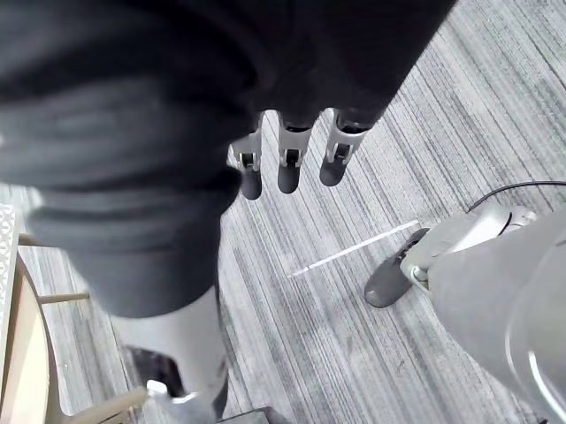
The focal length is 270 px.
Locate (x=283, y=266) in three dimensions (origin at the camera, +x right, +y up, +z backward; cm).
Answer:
(1.7, -10.0, -63.8)

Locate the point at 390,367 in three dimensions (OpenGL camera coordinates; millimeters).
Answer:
(233, -291, -545)

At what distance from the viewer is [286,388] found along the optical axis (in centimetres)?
62.4

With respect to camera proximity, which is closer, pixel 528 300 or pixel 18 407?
pixel 528 300

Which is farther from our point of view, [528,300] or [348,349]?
[348,349]

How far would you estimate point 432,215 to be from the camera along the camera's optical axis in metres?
0.527

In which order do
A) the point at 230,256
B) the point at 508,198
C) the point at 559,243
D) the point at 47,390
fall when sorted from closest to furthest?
the point at 559,243, the point at 47,390, the point at 508,198, the point at 230,256

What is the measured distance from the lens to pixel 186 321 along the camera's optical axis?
0.068m

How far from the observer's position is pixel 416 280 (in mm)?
326

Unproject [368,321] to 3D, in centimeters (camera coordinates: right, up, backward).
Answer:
(19.4, -20.4, -56.4)

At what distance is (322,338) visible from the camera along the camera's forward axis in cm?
59.7

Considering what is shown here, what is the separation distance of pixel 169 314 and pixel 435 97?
640 millimetres

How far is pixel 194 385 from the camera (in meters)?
0.078

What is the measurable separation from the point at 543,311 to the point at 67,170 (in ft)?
0.557

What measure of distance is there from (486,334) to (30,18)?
0.210m

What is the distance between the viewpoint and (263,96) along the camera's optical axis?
2.66 inches

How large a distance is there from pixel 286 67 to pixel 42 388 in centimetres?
49.2

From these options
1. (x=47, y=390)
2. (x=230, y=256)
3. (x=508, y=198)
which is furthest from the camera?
(x=230, y=256)

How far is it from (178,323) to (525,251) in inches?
6.70

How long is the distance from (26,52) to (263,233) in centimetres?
62.9

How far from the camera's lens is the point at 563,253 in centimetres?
11.3

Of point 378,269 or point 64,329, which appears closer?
point 378,269

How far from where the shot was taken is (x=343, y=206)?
1.938 ft
